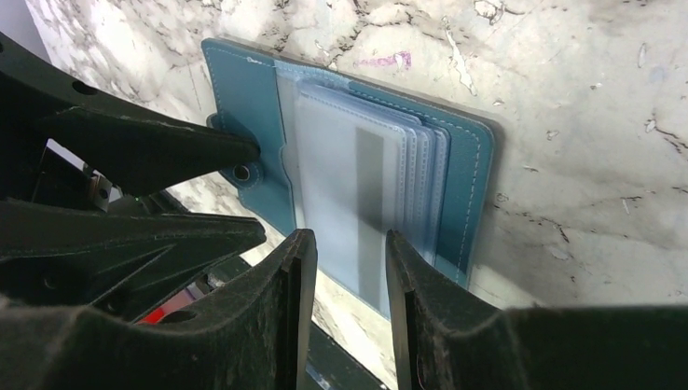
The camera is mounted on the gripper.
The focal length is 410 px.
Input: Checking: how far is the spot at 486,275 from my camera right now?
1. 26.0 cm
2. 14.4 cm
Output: 2. 14.4 cm
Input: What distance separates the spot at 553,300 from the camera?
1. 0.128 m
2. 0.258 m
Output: 1. 0.128 m
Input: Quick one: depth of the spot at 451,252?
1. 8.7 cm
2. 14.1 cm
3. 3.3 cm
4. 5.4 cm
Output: 2. 14.1 cm
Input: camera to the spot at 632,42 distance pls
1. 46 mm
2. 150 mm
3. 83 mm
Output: 3. 83 mm
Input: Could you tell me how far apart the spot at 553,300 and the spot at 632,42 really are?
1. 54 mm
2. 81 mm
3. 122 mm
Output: 2. 81 mm
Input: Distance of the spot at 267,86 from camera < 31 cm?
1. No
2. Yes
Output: 2. Yes
